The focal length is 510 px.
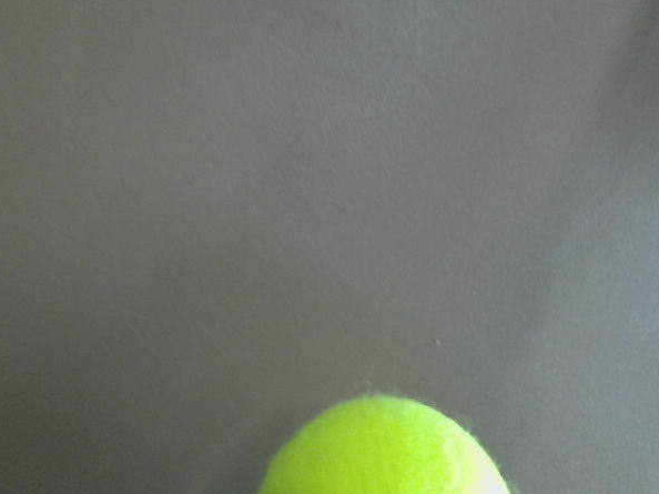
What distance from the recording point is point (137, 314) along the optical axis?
0.18 m

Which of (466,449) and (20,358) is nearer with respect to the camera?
(466,449)

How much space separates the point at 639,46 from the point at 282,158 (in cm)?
15.9

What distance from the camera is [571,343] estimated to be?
0.21 metres

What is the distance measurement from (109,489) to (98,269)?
76 millimetres

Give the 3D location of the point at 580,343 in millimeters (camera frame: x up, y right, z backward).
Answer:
(-39, 102, -208)

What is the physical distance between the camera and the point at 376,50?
195 millimetres

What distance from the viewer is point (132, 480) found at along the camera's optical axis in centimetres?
17.8

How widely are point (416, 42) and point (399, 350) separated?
0.388 feet

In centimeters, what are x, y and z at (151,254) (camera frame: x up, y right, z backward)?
(-0.3, -6.3, -18.0)

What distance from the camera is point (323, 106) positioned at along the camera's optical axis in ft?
0.63

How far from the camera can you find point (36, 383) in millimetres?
173

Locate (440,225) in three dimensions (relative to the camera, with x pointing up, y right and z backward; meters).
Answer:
(0.008, 0.043, -0.199)

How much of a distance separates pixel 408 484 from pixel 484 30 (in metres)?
0.17

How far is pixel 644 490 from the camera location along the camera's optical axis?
0.692ft

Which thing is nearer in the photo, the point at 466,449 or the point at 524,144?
the point at 466,449

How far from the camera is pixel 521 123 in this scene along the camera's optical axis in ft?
0.67

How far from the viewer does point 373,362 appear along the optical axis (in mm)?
193

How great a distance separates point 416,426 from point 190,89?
0.445 ft

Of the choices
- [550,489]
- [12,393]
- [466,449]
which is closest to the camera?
[466,449]

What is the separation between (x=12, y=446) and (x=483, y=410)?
6.65 inches

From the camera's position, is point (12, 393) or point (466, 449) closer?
point (466, 449)

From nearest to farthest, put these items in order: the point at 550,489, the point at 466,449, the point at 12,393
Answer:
the point at 466,449 < the point at 12,393 < the point at 550,489
